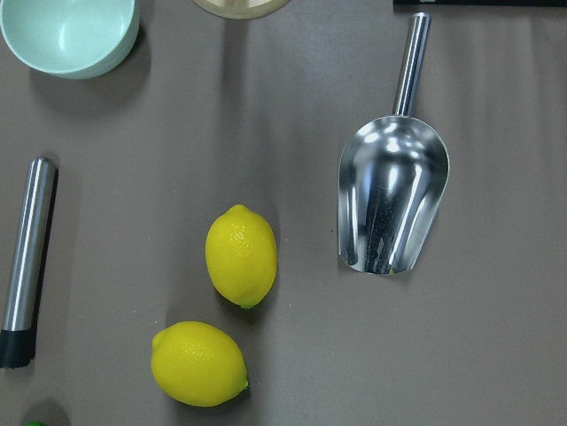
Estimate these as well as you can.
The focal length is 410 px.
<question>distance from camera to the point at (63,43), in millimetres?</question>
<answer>435 mm.</answer>
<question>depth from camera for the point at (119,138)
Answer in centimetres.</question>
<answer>43.1 cm.</answer>
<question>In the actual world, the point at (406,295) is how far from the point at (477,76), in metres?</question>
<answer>0.230 m.</answer>
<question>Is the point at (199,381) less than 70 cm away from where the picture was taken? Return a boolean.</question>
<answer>True</answer>
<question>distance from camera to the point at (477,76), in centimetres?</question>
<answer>41.1 cm.</answer>
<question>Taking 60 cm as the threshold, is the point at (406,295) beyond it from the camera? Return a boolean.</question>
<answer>False</answer>
